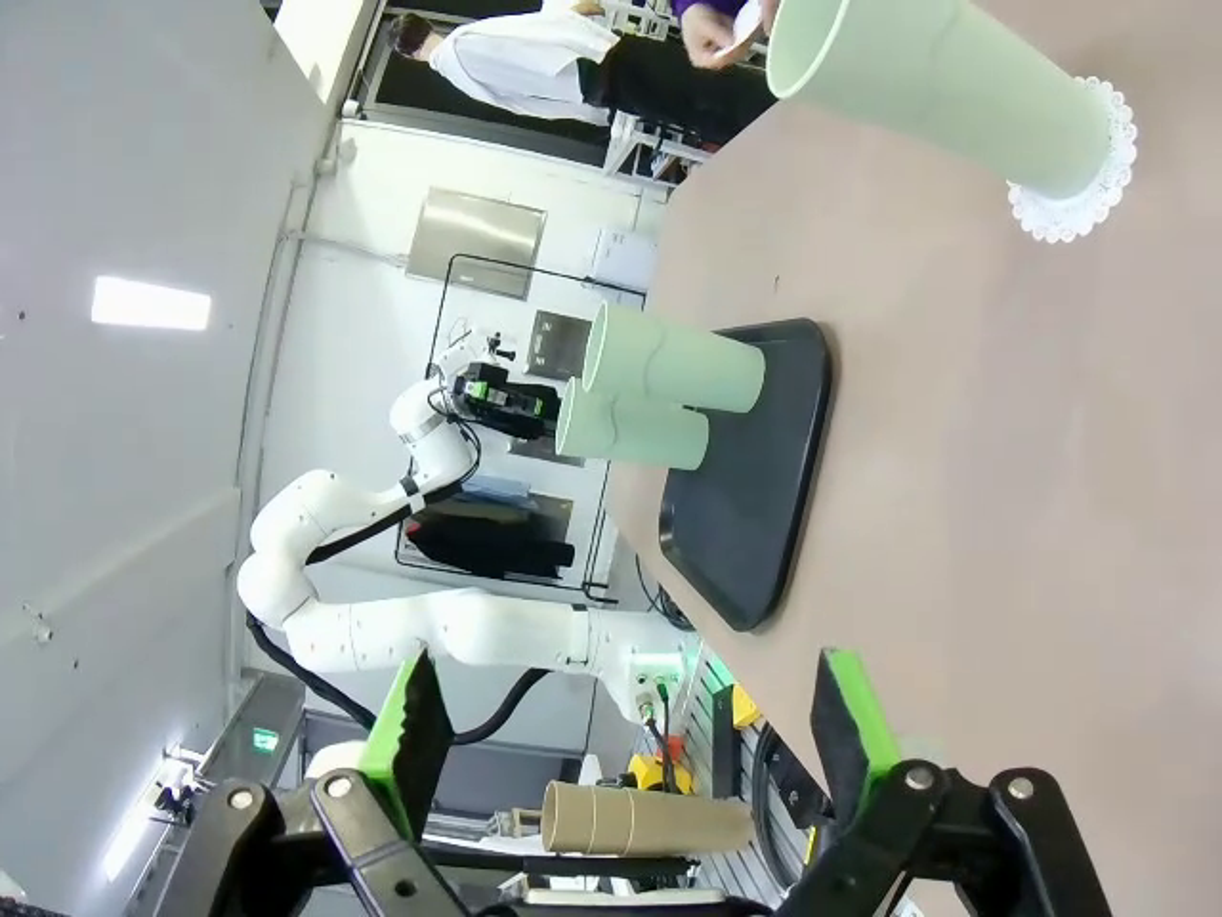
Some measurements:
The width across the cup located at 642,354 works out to 7 cm.
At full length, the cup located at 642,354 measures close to 17 cm.
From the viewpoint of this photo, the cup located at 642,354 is 60 cm away.
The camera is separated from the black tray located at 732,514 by 64 cm.
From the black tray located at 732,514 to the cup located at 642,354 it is 17 cm.
